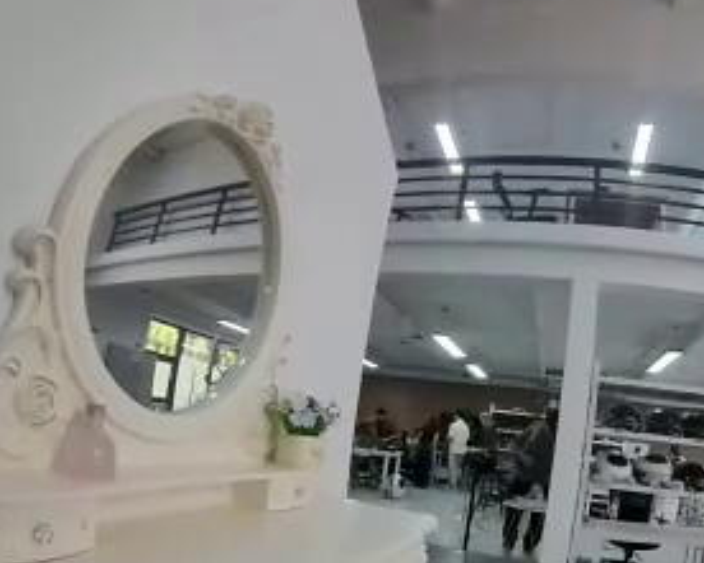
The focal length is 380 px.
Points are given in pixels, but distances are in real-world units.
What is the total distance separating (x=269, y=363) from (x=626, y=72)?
13.866 feet

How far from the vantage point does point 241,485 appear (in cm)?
72.4

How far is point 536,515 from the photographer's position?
238.5 centimetres

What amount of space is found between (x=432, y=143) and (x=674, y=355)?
12.103 feet

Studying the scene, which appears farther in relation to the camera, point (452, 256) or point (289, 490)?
point (452, 256)

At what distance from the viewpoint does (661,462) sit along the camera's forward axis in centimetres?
186.3

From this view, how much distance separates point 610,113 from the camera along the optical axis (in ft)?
11.615

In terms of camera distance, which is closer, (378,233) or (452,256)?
(378,233)

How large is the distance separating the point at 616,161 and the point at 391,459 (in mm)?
4227

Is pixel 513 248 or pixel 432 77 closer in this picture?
pixel 513 248

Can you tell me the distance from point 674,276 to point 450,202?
195.1 cm

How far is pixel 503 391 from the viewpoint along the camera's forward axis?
442.1 centimetres

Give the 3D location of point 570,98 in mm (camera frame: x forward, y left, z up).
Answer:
(3626, -2060, 2048)

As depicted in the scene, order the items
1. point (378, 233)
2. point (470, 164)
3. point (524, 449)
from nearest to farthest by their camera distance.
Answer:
point (378, 233) < point (524, 449) < point (470, 164)

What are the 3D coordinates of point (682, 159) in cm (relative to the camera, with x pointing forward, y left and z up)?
(345.2, -349.6, 169.7)

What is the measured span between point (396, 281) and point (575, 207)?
170.3cm

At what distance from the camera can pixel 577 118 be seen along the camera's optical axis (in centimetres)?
374.5

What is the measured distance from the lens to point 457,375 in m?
4.788

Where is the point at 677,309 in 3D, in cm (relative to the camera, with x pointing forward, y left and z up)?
(248.2, -263.4, -5.1)

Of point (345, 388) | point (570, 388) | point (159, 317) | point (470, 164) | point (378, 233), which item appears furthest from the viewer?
point (470, 164)

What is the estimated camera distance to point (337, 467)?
3.755 feet

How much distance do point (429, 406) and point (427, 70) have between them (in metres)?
3.903

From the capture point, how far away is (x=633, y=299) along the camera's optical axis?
8.580ft
